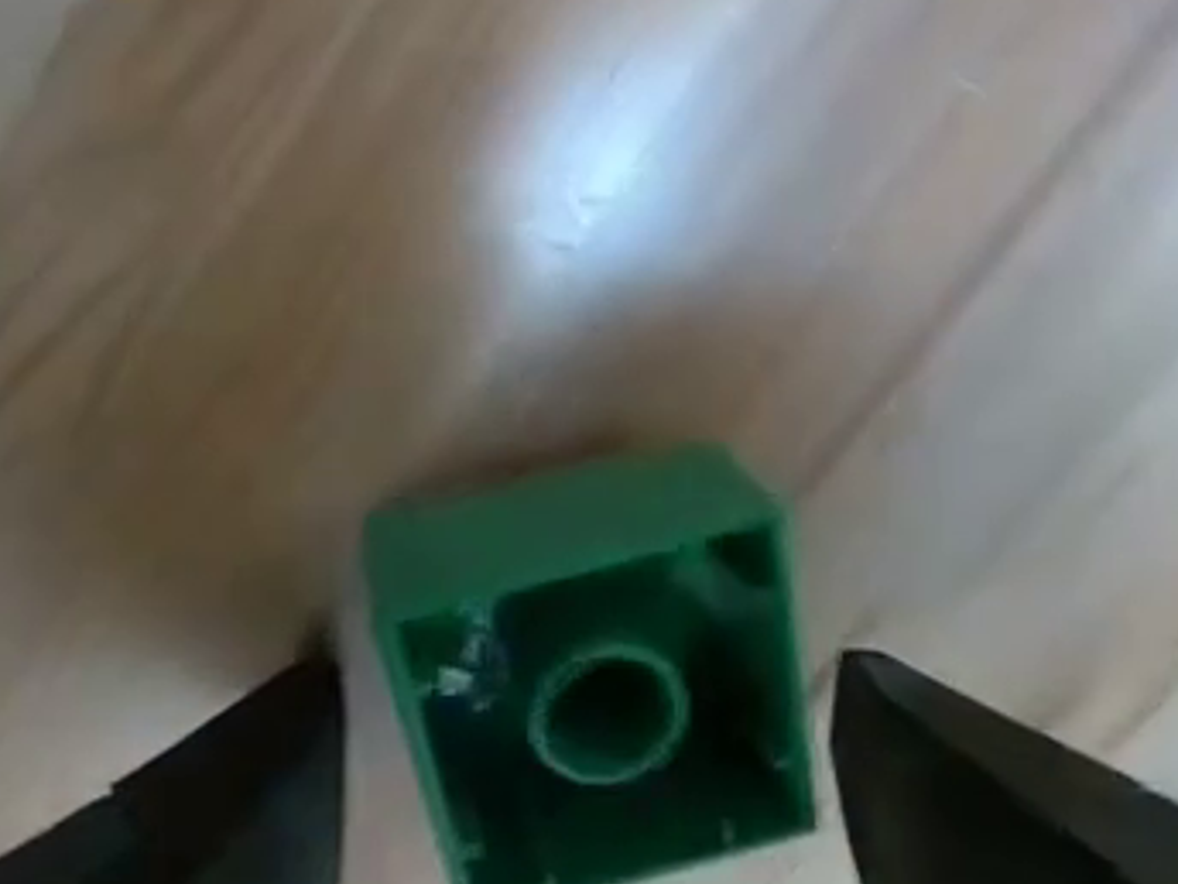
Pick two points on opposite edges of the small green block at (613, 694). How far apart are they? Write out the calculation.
True size ≈ 3.5 cm
Opposite edges: (548, 472), (666, 873)
Apparent size = √((666 − 548)² + (873 − 472)²) = 418 px
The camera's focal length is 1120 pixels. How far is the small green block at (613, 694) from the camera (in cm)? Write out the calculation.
Distance from the camera = focal length × true size / apparent size = 1120 × 3.5 / 418 = 9.4 cm
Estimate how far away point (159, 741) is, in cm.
10.5
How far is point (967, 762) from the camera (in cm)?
8.1
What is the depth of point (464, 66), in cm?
8.7
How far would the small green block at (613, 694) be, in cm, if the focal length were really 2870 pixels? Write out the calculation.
Distance from the camera = focal length × true size / apparent size = 2870 × 3.5 / 418 = 24.0 cm
